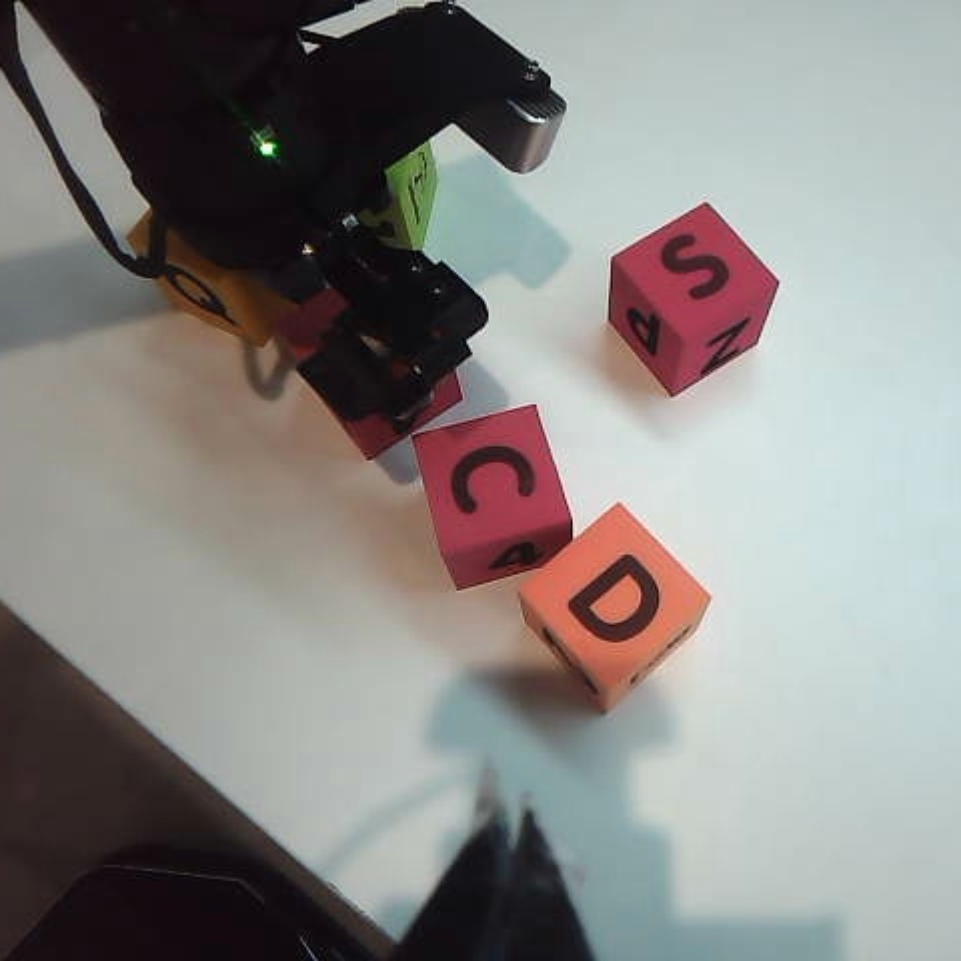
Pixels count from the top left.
Measure the width of the pink-red block at pixel (693, 295) from the image. (Unit: m) Round it. Tell me briefly.

It measures about 0.07 m.

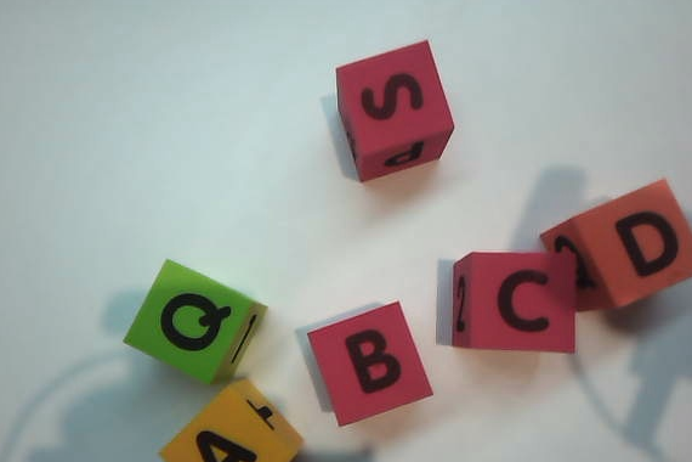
Measure the width of the pink-red cube at pixel (514, 298) from the image. (Unit: m) Round it. Tell me briefly.

It measures about 0.06 m.

